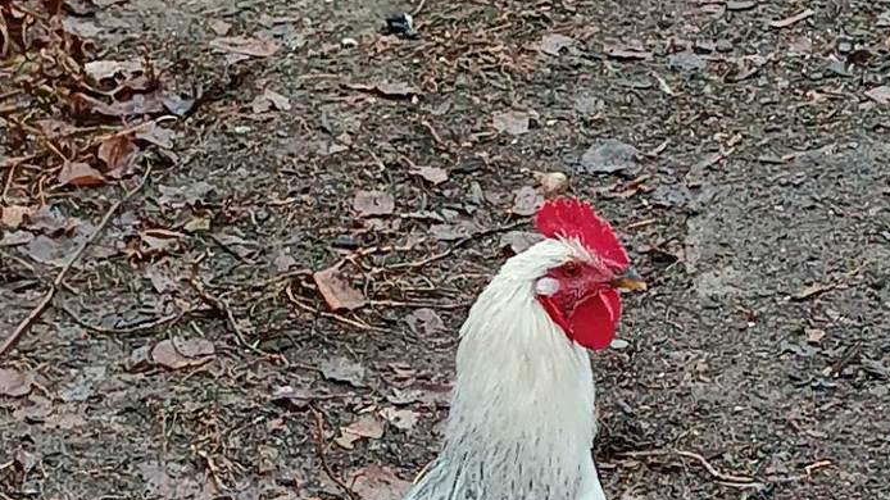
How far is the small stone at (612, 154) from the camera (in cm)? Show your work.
Endpoints: (580, 161), (638, 154)
Real span ~ 19.0 cm
Apparent span = sqrt((638 - 580)**2 + (161 - 154)**2) = 58 px
Focal length ~ 1830 px
Depth = focal length * real span / apparent span = 1830 * 19.0 / 58 = 599.5 cm
